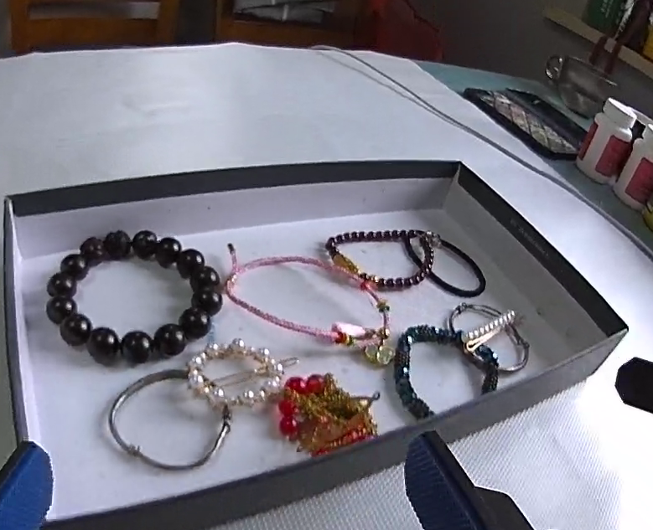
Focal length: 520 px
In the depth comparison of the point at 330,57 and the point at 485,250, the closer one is the point at 485,250.
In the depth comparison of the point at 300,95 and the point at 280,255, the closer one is the point at 280,255.
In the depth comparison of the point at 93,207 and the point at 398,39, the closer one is the point at 93,207.
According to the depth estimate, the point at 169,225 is 274 mm from the camera.
